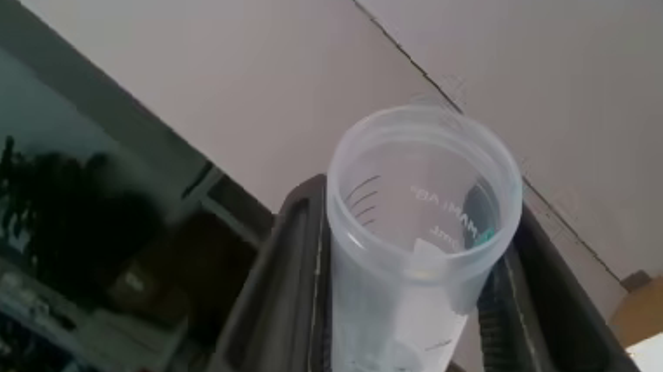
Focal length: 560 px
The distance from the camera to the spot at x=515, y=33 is 103.9 centimetres.
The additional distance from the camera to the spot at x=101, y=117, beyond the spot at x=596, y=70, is 296.0 centimetres.
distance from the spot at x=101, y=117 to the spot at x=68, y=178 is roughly 48.9 centimetres
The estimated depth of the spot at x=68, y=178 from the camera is 399.9 centimetres.
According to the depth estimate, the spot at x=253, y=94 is 105.2 centimetres from the camera.
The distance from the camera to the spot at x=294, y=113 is 107.3 centimetres.
